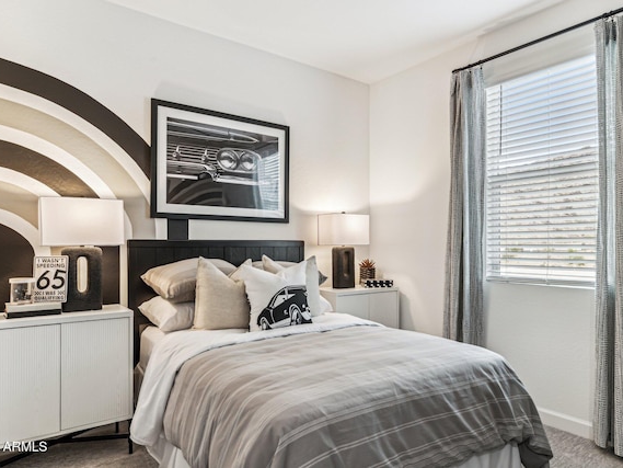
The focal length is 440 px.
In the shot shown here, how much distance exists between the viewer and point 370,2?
290cm

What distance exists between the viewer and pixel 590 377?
2691 millimetres

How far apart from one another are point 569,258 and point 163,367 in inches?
99.1

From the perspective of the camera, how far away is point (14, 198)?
262 centimetres

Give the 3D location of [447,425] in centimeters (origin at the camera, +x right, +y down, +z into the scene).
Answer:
(53, 75, 173)

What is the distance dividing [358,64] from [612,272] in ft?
8.38

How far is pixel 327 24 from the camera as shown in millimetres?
3200

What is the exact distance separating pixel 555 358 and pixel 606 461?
65 centimetres

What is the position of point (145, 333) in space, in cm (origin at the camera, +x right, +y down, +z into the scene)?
(-106, 64, 286)

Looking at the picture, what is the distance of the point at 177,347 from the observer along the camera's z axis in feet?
7.55

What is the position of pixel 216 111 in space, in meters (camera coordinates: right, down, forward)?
(-0.72, -0.93, 3.37)

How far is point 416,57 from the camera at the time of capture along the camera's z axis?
12.3 feet

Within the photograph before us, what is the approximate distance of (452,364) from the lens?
1951 mm

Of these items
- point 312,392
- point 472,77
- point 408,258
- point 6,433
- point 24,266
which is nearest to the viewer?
point 312,392

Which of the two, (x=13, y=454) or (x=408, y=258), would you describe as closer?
(x=13, y=454)

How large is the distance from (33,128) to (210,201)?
118 cm

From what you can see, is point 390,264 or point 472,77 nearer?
point 472,77

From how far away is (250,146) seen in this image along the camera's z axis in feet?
11.5

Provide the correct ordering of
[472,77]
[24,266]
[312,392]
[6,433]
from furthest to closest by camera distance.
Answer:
[472,77], [24,266], [6,433], [312,392]

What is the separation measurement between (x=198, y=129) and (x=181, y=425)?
2.09 m

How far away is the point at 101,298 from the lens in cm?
266

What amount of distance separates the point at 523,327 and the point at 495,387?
1.30m

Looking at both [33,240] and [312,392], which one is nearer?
[312,392]
